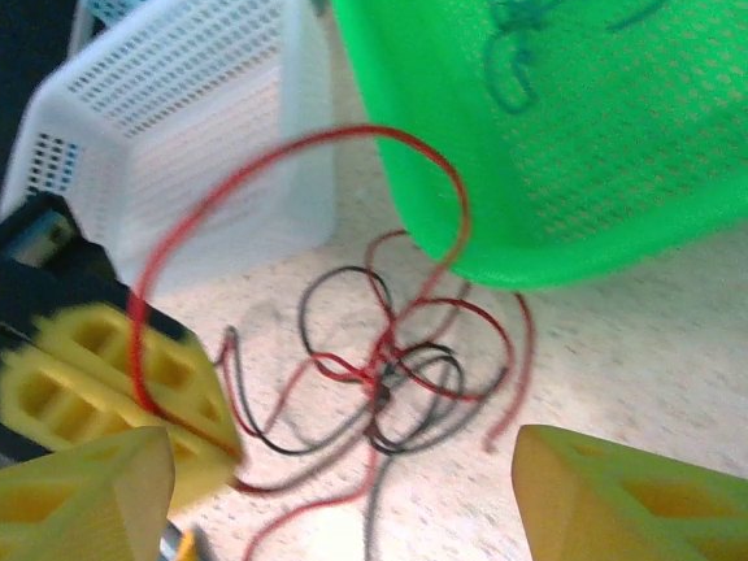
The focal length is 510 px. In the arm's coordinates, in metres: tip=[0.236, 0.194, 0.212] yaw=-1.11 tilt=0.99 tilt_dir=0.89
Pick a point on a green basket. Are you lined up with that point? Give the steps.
Green basket: pixel (585, 101)
Where the gripper would land, going straight down: (564, 468)
Error right in the picture ≈ 0.049 m
Error up in the picture ≈ 0.199 m
Picture right, in the arm's axes = (cos(yaw), sin(yaw)) = (cos(-1.11), sin(-1.11)) = (0.445, -0.896)
Picture up, in the arm's axes = (-sin(yaw), cos(yaw)) = (0.896, 0.445)
Move = error right × picture right + error up × picture up = 0.049 × (0.445, -0.896) + 0.199 × (0.896, 0.445) = (0.200, 0.045) m
Target = tip + move = (0.236, 0.194) + (0.200, 0.045) = (0.436, 0.239) m
Length of the move = √(0.200² + 0.045²) = 0.205 m
Lined up (within 0.02 m)? 0.205 ≥ 0.02, so no
